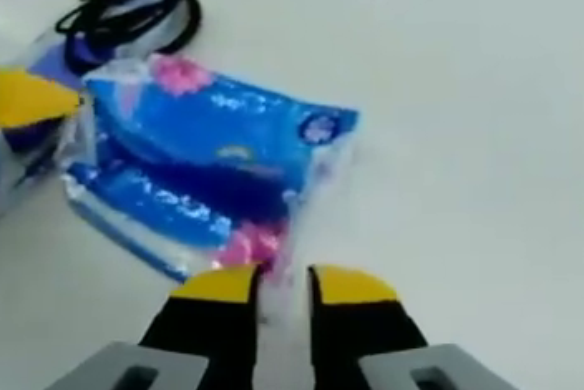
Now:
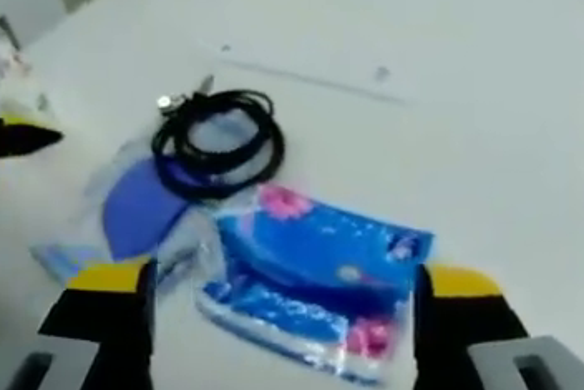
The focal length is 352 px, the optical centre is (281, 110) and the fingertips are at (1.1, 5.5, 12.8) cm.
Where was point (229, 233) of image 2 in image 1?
[102, 102]
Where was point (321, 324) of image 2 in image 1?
[196, 224]
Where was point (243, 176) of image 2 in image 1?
[147, 48]
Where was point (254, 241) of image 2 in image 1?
[129, 113]
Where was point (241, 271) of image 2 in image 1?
[115, 153]
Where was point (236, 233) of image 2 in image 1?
[108, 102]
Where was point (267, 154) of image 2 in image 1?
[179, 27]
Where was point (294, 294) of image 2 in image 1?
[162, 178]
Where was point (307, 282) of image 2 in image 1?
[175, 160]
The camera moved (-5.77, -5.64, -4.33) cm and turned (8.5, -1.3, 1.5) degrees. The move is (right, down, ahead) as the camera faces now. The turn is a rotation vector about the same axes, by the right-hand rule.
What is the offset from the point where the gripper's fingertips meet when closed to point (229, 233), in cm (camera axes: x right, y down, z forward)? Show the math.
In image 1: (102, 102)
Lens distortion: too large to triangulate
Depth by eye ~ 21.0 cm
Right of the camera ~ -3.2 cm
Down from the camera ~ 7.7 cm
From the fingertips = (right, down, depth) - fingertips = (-3.2, 7.7, 21.0) - (1.1, 5.5, 12.8) = (-4.3, 2.2, 8.2) cm
Would the fingertips close on that exact spot? no
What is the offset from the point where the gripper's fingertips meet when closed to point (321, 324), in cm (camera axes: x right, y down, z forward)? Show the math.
In image 1: (196, 224)
Lens distortion: too large to triangulate
Depth by eye ~ 18.3 cm
Right of the camera ~ 2.4 cm
Down from the camera ~ 12.9 cm
From the fingertips = (right, down, depth) - fingertips = (2.4, 12.9, 18.3) - (1.1, 5.5, 12.8) = (1.3, 7.4, 5.5) cm
Would the fingertips close on that exact spot? no
